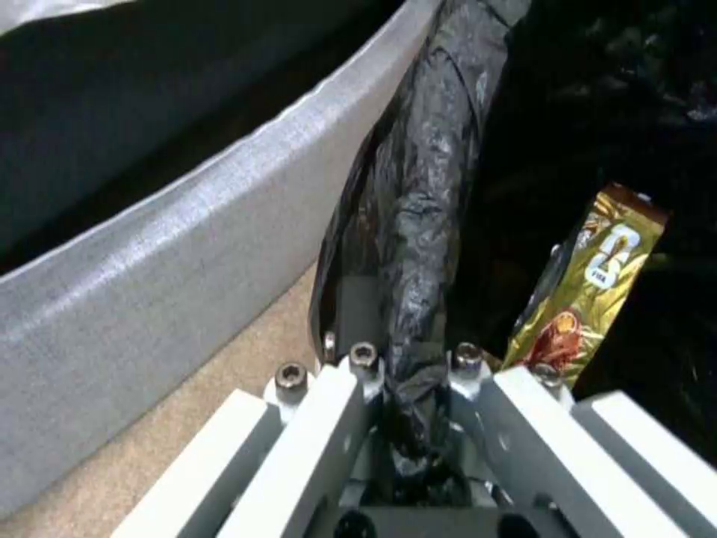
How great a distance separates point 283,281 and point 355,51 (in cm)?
25.9

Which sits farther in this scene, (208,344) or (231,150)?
(208,344)

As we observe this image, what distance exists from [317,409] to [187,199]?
1.063ft

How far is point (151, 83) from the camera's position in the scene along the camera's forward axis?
0.307m

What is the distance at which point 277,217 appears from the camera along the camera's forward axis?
43.8 cm

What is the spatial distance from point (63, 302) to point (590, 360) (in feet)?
1.282

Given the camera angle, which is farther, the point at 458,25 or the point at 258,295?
the point at 258,295

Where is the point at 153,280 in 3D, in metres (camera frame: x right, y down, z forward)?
(-0.195, 0.009, 0.347)

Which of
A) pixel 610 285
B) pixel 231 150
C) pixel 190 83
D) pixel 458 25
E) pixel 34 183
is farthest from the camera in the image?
pixel 231 150

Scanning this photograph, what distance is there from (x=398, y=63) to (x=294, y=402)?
53.2cm

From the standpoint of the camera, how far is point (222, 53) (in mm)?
344

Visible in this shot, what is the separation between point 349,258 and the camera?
142mm

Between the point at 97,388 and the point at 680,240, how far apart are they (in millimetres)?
480

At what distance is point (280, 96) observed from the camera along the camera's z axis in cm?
41.8

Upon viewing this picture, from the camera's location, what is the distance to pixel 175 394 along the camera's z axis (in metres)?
0.448

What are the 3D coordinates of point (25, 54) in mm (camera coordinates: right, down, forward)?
(-214, -103, 234)

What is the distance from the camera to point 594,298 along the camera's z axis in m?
0.206

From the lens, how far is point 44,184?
0.276 meters

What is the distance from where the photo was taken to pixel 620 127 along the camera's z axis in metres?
0.194

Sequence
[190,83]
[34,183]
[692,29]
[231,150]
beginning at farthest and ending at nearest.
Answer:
[231,150] > [190,83] > [34,183] > [692,29]

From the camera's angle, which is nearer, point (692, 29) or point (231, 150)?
point (692, 29)

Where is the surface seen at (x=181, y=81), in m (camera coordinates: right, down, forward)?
(-0.158, -0.125, 0.325)

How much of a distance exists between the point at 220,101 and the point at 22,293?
0.205m
